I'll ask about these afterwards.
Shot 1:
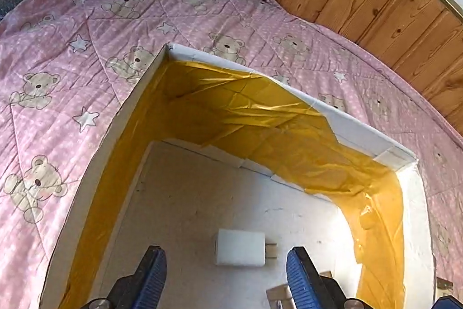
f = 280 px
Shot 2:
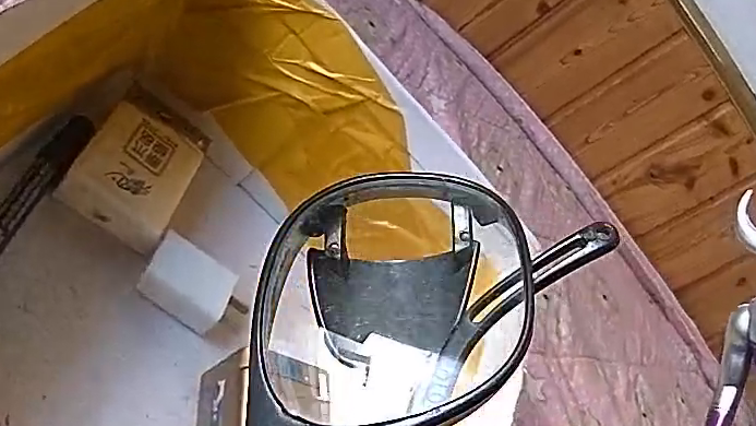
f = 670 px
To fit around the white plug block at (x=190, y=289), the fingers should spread 4.2 centimetres.
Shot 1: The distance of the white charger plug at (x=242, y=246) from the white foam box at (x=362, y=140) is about 13.1 centimetres.
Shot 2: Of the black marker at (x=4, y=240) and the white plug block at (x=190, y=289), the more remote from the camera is the white plug block.
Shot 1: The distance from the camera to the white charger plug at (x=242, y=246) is 22.8 centimetres.
